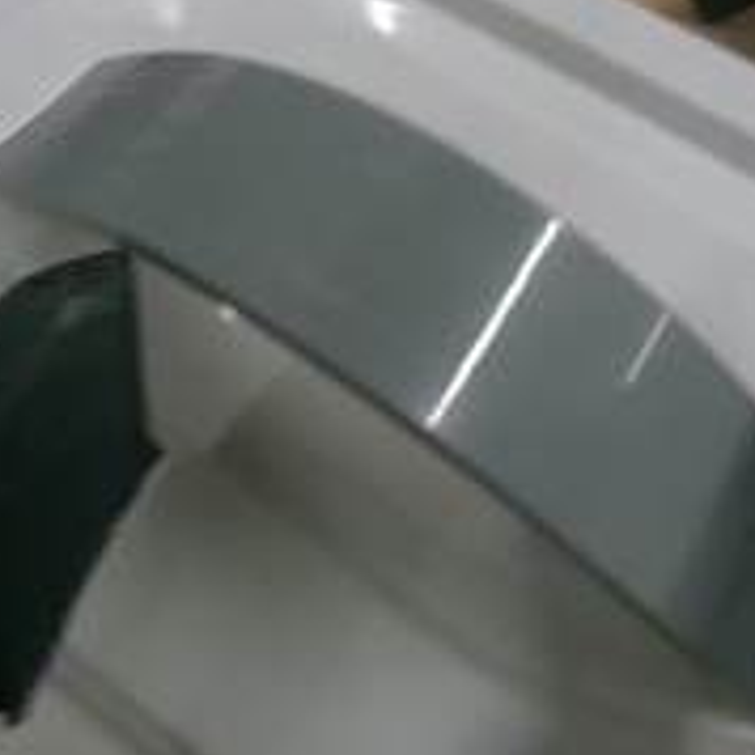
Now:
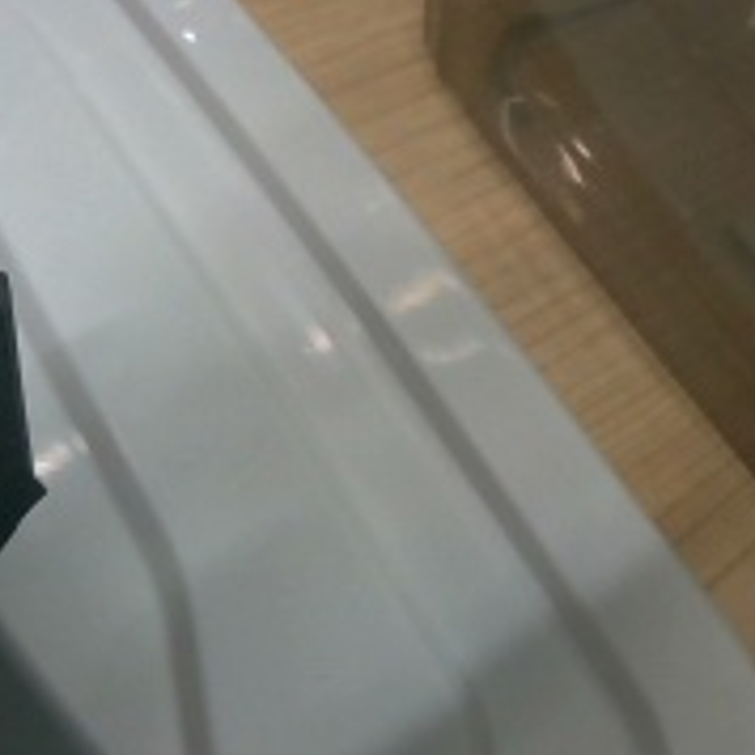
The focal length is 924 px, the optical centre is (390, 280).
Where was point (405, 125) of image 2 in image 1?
out of view
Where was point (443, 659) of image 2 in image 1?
out of view
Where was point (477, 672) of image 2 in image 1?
out of view
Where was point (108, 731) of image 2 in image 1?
out of view
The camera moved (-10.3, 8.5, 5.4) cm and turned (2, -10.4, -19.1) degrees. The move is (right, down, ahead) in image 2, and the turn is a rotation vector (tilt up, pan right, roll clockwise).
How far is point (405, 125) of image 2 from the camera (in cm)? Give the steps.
Same point in image 1: out of view, so can't triangulate
Depth by eye: about 18.2 cm
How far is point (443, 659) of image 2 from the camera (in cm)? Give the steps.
Same point in image 1: out of view, so can't triangulate
Depth by eye: about 12.5 cm
